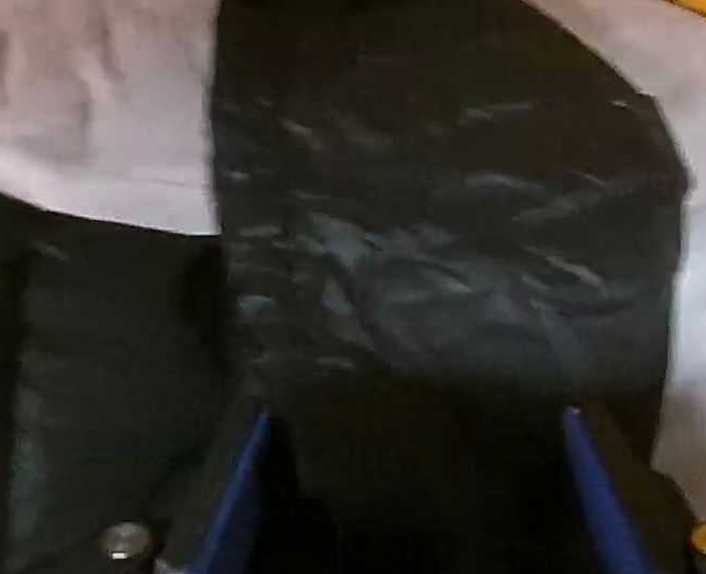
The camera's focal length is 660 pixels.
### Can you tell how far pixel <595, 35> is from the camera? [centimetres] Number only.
26.6

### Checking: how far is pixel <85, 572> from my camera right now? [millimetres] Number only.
71

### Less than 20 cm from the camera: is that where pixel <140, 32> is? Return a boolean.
False

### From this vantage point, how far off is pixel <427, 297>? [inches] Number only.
6.4

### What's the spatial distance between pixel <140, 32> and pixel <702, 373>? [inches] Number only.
10.1

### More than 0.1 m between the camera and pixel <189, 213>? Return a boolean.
True

